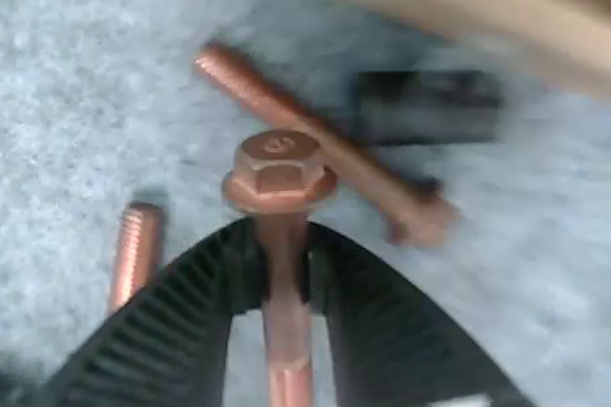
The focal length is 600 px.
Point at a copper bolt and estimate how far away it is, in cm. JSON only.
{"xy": [419, 216], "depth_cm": 14.5}
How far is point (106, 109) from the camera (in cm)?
14.4
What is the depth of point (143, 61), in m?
0.14
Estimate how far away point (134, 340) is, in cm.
9.3
